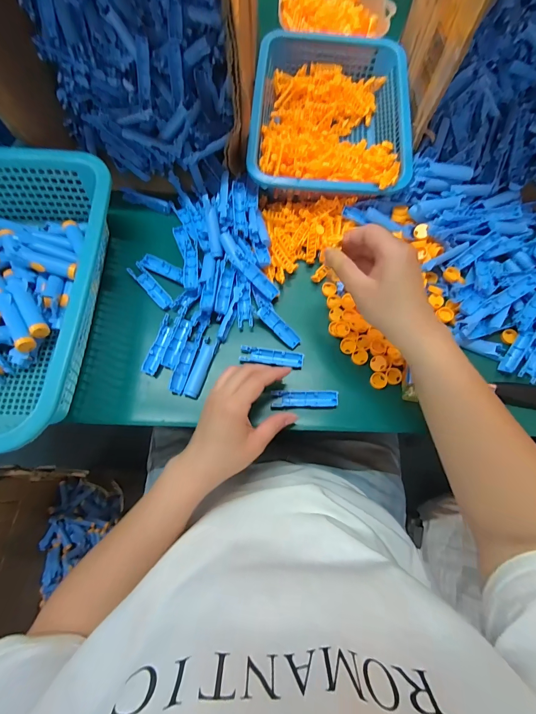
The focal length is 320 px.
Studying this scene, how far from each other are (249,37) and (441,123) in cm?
27.5

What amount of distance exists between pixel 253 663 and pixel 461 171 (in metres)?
0.558

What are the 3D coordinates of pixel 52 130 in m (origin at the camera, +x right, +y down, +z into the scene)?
(-0.290, -0.305, 0.429)

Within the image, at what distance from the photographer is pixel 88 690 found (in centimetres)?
20.0

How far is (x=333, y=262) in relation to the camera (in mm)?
317

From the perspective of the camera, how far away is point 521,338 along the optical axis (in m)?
0.396

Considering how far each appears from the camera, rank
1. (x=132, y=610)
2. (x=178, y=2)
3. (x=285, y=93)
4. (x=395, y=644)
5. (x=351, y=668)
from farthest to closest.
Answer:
1. (x=285, y=93)
2. (x=178, y=2)
3. (x=132, y=610)
4. (x=395, y=644)
5. (x=351, y=668)

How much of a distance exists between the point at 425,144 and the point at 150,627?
601mm

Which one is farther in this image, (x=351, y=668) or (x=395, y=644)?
(x=395, y=644)

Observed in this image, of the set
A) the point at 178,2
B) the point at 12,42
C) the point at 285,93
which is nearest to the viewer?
the point at 12,42

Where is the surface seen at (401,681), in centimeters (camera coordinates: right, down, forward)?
(8.3, 20.2, 19.8)

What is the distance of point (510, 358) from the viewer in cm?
39.5

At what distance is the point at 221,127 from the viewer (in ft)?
1.469

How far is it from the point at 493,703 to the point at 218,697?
0.517ft

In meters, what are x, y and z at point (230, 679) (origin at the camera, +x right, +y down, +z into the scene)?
(-0.022, 0.195, 0.192)

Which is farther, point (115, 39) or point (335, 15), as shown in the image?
point (335, 15)

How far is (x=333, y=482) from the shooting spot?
42.7 centimetres

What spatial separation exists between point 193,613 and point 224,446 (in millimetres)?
132

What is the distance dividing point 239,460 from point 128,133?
0.448m

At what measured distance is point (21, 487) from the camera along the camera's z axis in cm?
76.3

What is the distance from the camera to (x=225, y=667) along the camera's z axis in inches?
7.83

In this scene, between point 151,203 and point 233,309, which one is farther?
point 151,203

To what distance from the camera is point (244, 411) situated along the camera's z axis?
1.054ft
